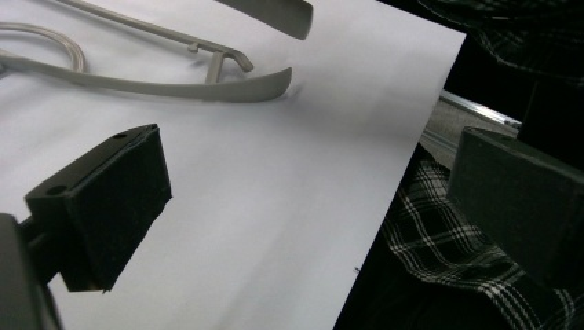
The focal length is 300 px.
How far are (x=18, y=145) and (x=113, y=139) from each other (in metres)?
0.173

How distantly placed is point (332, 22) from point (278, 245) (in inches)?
12.22

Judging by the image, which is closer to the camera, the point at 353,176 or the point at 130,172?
the point at 130,172

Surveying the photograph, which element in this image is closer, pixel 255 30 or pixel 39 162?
pixel 39 162

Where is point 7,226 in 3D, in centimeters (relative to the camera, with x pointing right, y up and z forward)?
(-5.1, -1.1, 5.4)

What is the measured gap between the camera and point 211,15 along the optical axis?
34.1cm

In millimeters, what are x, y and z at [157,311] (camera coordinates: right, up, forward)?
(-67, -73, 148)

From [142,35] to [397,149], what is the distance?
0.268 meters

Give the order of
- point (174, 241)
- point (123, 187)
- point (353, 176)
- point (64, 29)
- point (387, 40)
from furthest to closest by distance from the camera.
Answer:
point (387, 40), point (64, 29), point (353, 176), point (174, 241), point (123, 187)

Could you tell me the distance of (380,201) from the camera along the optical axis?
8.61 inches

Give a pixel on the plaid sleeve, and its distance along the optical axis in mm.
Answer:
(446, 241), 276 mm

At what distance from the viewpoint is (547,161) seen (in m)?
0.066

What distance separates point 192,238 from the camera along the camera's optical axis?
0.575ft

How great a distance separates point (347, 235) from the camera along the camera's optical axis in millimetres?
196

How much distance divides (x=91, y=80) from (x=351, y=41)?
27.5cm

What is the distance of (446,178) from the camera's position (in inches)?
12.21

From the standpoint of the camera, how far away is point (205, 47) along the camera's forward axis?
27.0 cm

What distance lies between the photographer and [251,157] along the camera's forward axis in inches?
8.76
